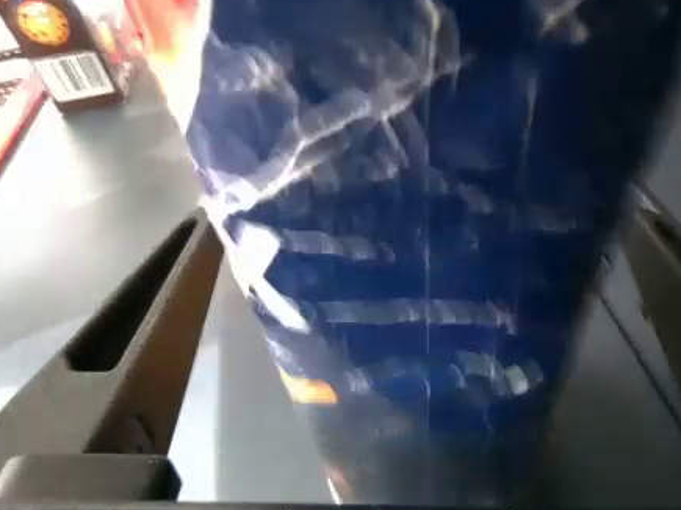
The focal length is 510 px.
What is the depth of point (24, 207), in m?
0.282
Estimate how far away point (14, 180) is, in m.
0.301
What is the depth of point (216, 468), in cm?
18.3
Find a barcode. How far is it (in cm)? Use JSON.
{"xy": [74, 77], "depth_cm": 33.4}
